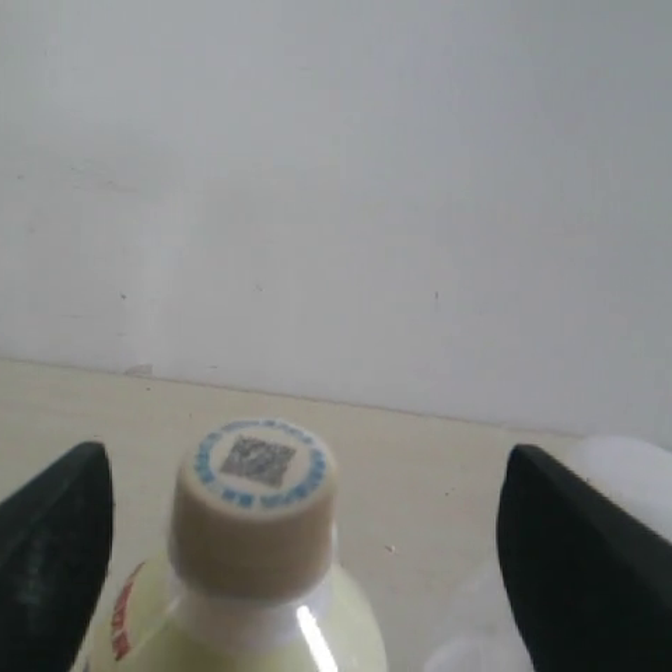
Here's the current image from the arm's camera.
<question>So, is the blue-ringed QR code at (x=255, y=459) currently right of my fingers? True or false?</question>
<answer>false</answer>
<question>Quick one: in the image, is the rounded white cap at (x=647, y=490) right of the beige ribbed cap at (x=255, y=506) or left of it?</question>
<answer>right</answer>
